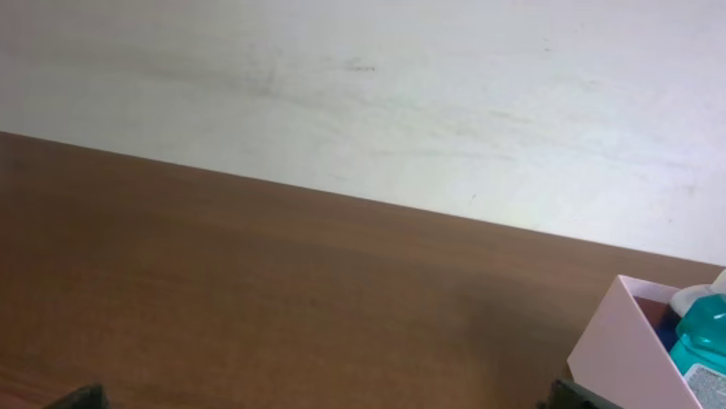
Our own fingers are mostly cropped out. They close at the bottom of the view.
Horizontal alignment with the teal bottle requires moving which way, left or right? right
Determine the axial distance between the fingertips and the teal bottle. around 12.7 cm
